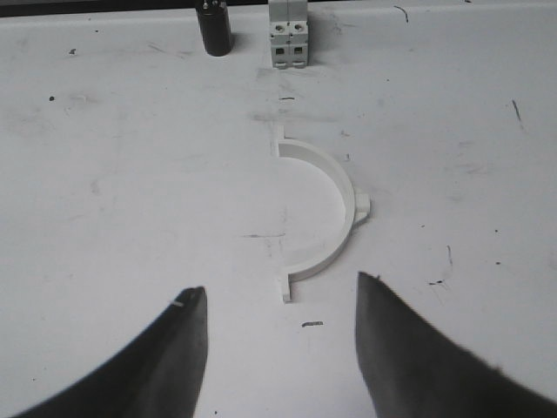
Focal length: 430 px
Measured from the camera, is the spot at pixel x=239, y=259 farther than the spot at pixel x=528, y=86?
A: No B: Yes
A

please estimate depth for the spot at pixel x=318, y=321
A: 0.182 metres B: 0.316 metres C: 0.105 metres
B

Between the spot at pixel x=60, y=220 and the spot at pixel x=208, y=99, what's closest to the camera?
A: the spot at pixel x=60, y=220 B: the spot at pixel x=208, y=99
A

